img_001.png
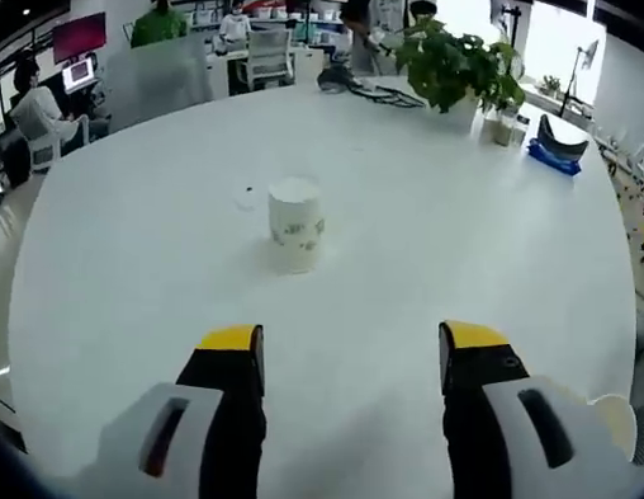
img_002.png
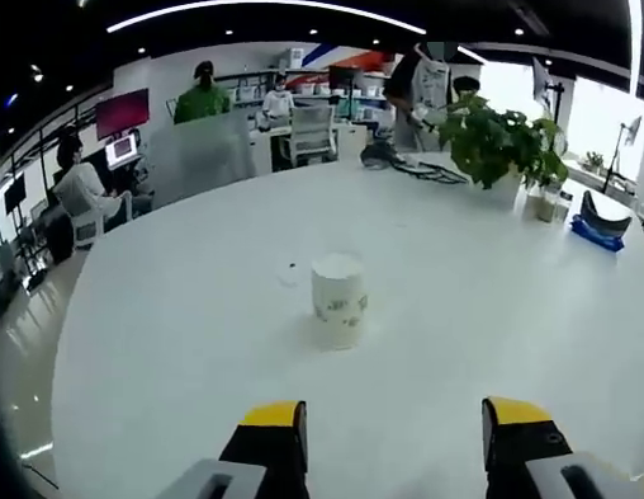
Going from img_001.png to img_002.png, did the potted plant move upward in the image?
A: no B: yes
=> A
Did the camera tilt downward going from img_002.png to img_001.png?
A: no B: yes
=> B
